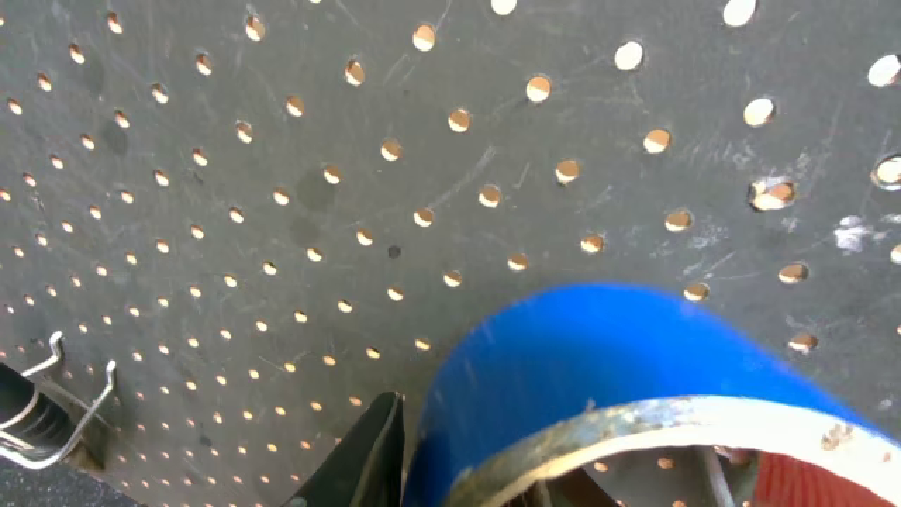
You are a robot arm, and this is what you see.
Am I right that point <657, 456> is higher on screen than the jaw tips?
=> no
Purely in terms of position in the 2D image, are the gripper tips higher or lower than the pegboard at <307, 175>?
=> lower
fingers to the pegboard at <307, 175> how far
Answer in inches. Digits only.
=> 2.7
